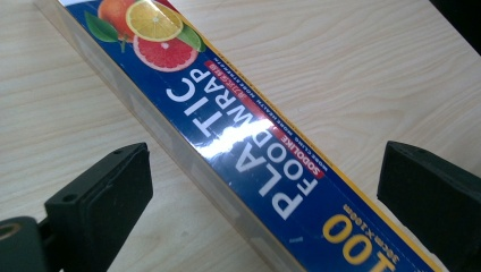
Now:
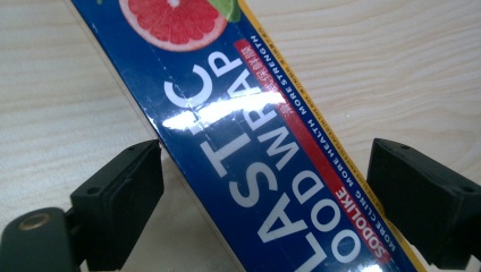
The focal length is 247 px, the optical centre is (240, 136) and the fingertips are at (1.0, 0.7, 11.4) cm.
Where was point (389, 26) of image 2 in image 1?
[320, 45]
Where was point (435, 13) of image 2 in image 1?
[352, 32]
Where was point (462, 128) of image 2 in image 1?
[391, 108]
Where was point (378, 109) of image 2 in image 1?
[323, 103]
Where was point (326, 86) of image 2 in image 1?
[280, 92]
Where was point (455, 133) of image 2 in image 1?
[386, 112]
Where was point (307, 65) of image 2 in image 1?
[263, 79]
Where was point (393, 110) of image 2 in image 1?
[334, 102]
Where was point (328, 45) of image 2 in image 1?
[276, 64]
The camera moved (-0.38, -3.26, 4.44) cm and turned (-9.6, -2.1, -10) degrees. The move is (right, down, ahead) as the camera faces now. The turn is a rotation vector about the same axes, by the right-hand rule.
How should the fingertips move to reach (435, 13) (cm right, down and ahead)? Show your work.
Match in image 1: (352, 32)
Lens distortion: small
Corrected for the turn = (352, 32) rotated by (9.6, 2.1, 10) degrees = (395, 2)
Disparity in x = 395 − 435 = -40 px
Pixels from centre = 395 − 240 = 155 px
Depth = (focal length × move right − pixels from centre × move ahead) ÷ disparity = (247 × (-0.38) − 155 × 4.44) ÷ (-40) = (-93.86 − 688.2) ÷ (-40) = -782.06 ÷ (-40) = 19.6 cm
Right of the camera ≈ 15.6 cm
Down from the camera ≈ -9.9 cm
From the fingertips = (right, down, depth) − fingertips = (15.6, -9.9, 19.6) − (1.0, 0.7, 11.4) = (14.6, -10.6, 8.2) cm
If I closed now, would that point be between the fingertips? no
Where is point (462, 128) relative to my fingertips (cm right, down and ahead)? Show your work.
Match in image 1: (391, 108)
Lens distortion: small
Corrected for the turn = (391, 108) rotated by (9.6, 2.1, 10) degrees = (414, 93)
Disparity in x = 414 − 462 = -48 px
Pixels from centre = 414 − 240 = 174 px
Depth = (focal length × move right − pixels from centre × move ahead) ÷ disparity = (247 × (-0.38) − 174 × 4.44) ÷ (-48) = (-93.86 − 772.56) ÷ (-48) = -866.42 ÷ (-48) = 18.1 cm
Right of the camera = (x − centre x) × depth ÷ focal length = (462 − 240) × 18.1 ÷ 247 = 16.3 cm
Down from the camera = (y − centre y) × depth ÷ focal length = (128 − 136) × 18.1 ÷ 247 = -0.6 cm
From the fingertips = (right, down, depth) − fingertips = (16.3, -0.6, 18.1) − (1.0, 0.7, 11.4) = (15.3, -1.3, 6.7) cm
If I closed now, would that point be between the fingertips? no
